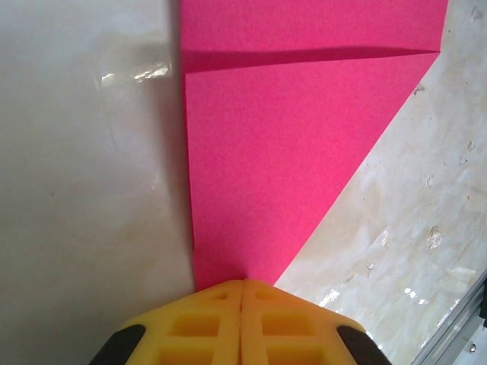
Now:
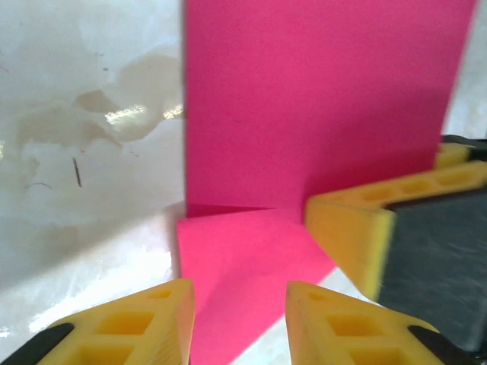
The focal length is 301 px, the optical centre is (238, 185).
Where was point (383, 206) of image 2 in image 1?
moved
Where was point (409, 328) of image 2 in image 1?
on the gripper
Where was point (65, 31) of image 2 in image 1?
out of view
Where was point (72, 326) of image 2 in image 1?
on the gripper
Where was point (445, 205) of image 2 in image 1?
out of view
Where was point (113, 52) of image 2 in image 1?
out of view
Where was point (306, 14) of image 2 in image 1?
out of view
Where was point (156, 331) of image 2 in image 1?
on the gripper
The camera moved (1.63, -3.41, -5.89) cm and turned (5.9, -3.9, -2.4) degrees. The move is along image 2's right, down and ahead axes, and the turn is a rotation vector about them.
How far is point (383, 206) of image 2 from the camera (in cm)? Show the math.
In image 1: it moved, so can't triangulate
Depth ≈ 8.8 cm
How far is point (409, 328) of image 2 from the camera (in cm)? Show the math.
In image 1: it moves with the camera, so can't triangulate
Depth ≈ 6.2 cm
